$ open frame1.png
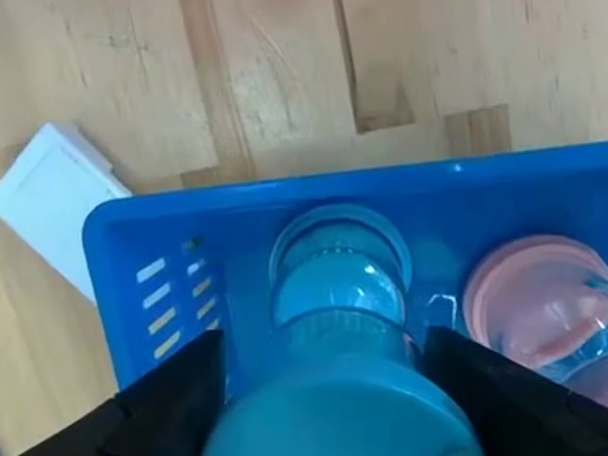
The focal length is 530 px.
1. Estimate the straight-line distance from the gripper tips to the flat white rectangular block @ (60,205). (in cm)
9.9cm, roughly.
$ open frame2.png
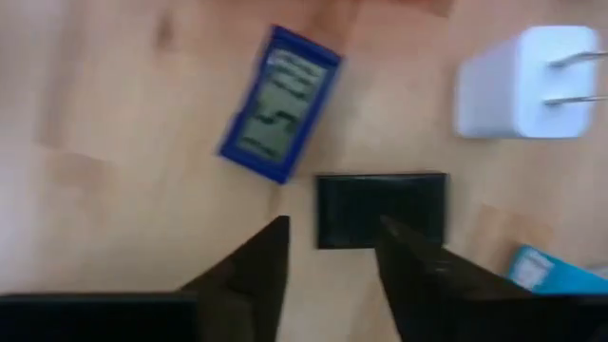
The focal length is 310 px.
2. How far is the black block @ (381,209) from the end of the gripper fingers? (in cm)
It's 3.8cm.
